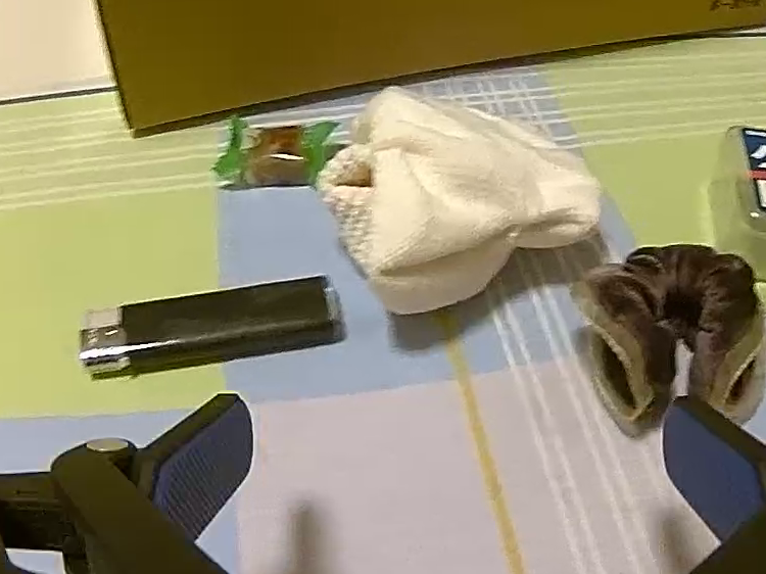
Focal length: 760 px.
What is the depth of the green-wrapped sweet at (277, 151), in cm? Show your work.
True size ≈ 2.4 cm
Edge pixels: (277, 187), (278, 124)
Apparent size = √((278 − 277)² + (187 − 124)²) = 63 px
Depth = focal length × true size / apparent size = 760 × 2.4 / 63 = 29.0 cm
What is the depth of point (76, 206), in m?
0.27
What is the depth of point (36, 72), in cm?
32.5
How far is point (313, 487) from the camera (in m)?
0.20
